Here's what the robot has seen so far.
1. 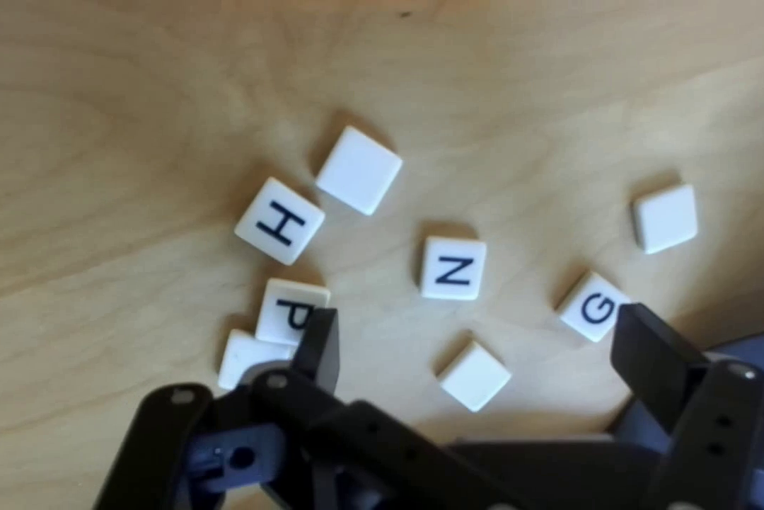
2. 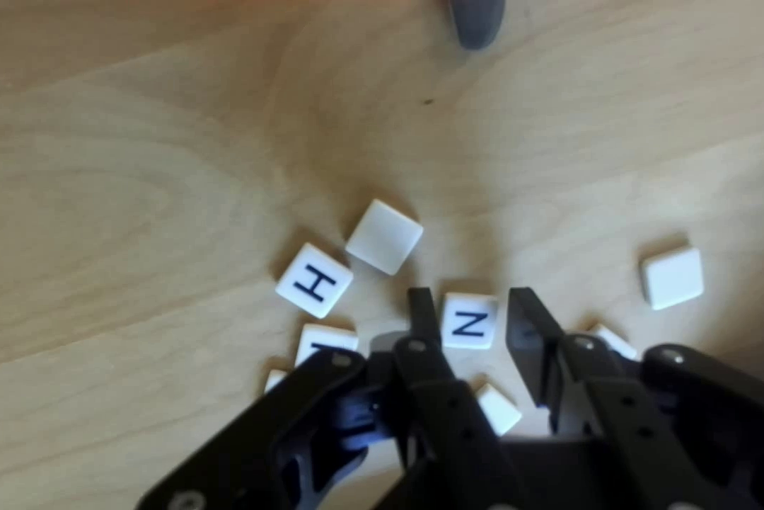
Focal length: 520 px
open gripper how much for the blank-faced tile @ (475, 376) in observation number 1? about 1.9 centimetres
